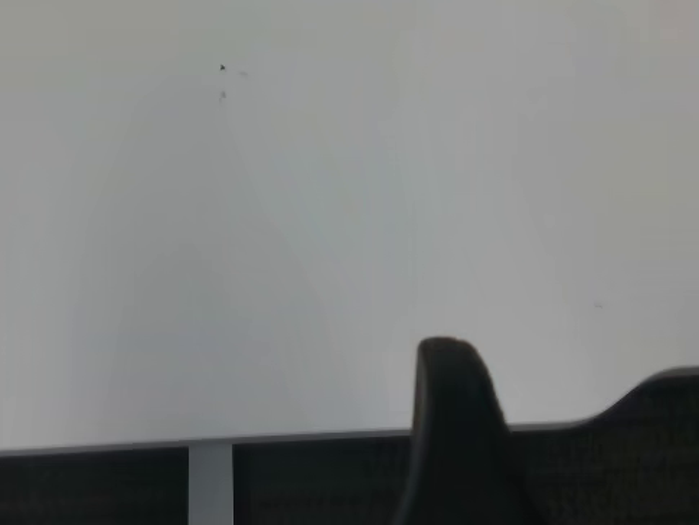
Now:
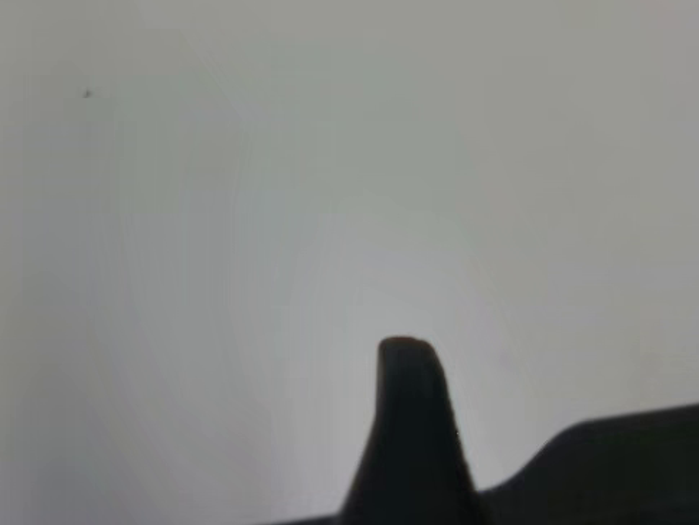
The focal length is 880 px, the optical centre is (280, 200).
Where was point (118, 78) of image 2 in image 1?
[249, 57]
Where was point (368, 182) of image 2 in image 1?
[467, 150]
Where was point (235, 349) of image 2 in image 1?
[337, 284]
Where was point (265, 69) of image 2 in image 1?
[378, 54]
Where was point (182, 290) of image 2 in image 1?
[292, 231]
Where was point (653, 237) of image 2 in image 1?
out of view
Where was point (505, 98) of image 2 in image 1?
[600, 86]
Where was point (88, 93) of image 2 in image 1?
[222, 67]
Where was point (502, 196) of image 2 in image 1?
[595, 169]
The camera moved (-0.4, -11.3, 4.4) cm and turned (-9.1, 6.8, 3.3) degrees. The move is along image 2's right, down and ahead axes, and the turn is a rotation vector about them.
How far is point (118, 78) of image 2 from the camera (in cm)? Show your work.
Same point in image 1: (249, 57)
Lens distortion: small
Without the rotation = (249, 57) rotated by (9.1, -6.8, -3.3) degrees = (127, -89)
Parallax in y = -89 - 78 = -167 px
Pixels from centre = -89 - 200 = -289 px
Depth = (focal length * move down - pixels from centre * move ahead) / parallax = (880 * (-11.3) - (-289) * 4.4) / (-167) = (-9944 - (-1271.6)) / (-167) = -8672.4 / (-167) = 51.9 cm
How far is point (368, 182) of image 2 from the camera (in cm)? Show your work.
Same point in image 1: (467, 150)
Lens distortion: small
Without the rotation = (467, 150) rotated by (9.1, -6.8, -3.3) degrees = (356, 2)
Parallax in y = 2 - 182 = -180 px
Pixels from centre = 2 - 200 = -198 px
Depth = (focal length * move down - pixels from centre * move ahead) / parallax = (880 * (-11.3) - (-198) * 4.4) / (-180) = (-9944 - (-871.2)) / (-180) = -9072.8 / (-180) = 50.4 cm
